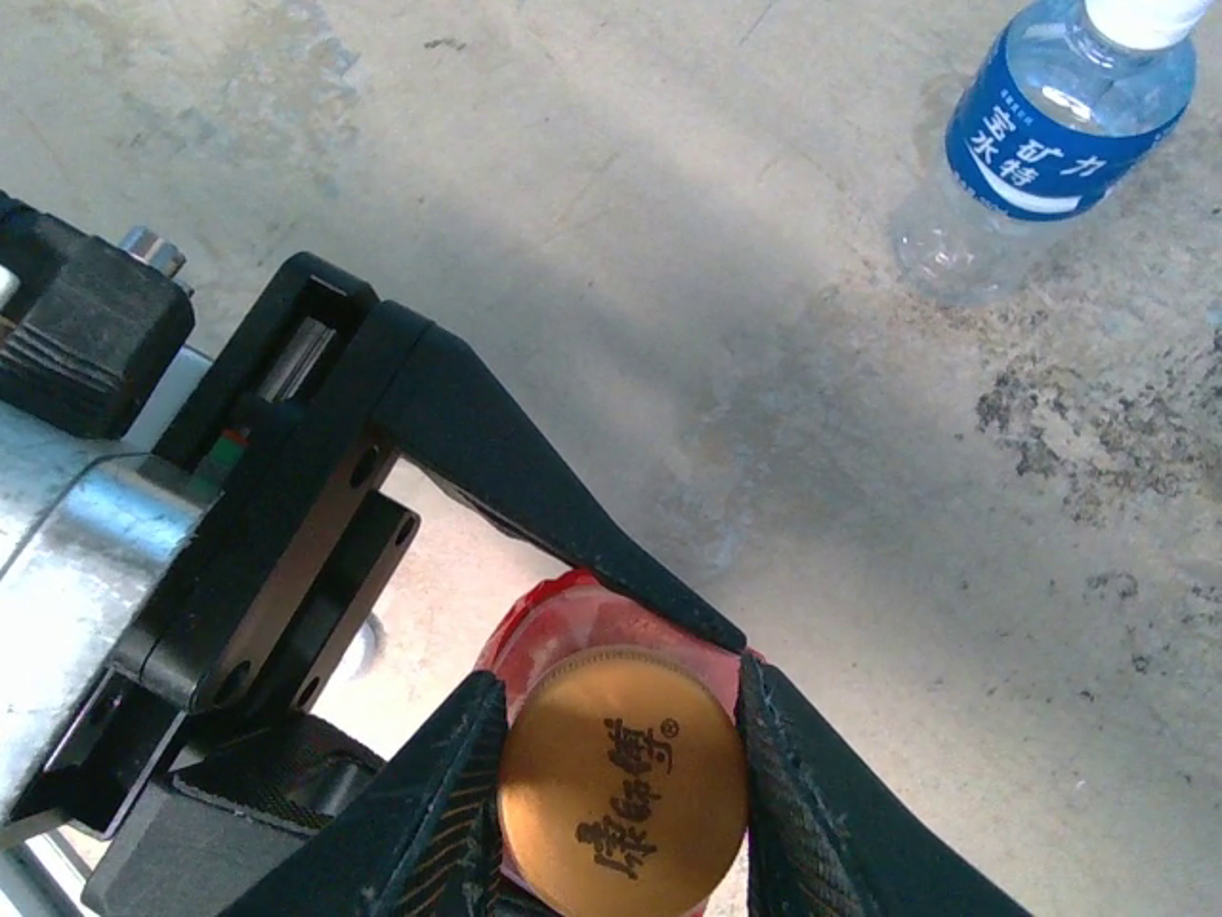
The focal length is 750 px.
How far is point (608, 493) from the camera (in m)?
0.324
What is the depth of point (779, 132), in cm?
37.3
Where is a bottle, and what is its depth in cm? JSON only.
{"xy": [1083, 85], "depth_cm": 23.0}
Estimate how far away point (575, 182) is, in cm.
36.7
